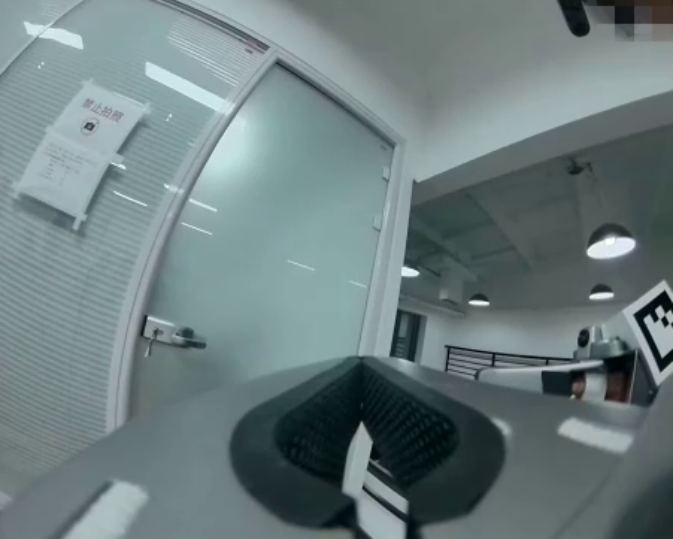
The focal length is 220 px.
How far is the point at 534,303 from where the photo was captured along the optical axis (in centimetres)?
392.0

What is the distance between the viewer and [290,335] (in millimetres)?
856

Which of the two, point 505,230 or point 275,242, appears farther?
point 505,230

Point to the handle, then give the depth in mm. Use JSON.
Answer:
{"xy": [178, 338], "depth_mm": 647}

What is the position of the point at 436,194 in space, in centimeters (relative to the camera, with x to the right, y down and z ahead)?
(63.0, -47.2, 128.6)

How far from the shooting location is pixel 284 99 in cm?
88.3

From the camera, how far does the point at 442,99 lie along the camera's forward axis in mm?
1291

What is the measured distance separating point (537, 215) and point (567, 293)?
226.8 cm

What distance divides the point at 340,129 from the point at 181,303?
1053 millimetres

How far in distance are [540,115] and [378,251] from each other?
41.63 inches

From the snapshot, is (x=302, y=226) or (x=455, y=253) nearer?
(x=302, y=226)

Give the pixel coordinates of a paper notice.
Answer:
[78,156]

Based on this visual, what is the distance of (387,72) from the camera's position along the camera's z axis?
3.986 feet

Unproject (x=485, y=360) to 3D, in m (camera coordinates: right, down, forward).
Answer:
(3.460, 2.250, 4.502)

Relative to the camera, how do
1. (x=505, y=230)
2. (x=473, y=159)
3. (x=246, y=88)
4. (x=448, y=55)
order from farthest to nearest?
(x=505, y=230) → (x=448, y=55) → (x=473, y=159) → (x=246, y=88)

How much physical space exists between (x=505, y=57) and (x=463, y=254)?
394.8cm

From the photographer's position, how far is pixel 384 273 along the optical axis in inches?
41.65

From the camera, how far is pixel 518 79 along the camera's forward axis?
2.525 ft

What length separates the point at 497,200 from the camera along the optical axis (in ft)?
9.103
